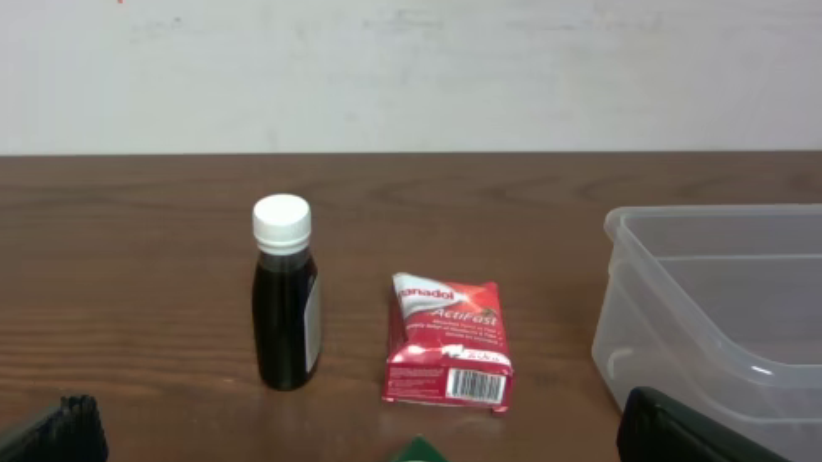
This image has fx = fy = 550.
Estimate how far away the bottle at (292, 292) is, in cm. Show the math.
Real span ~ 3.6 cm
Endpoints: (252, 292), (318, 292)
Span in pixels = 318 - 252 = 66 px
Distance from the camera = focal length * real span / span in pixels = 550 * 3.6 / 66 = 30.0 cm
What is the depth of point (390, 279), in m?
0.417
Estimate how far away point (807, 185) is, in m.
0.554
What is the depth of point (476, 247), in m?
0.456
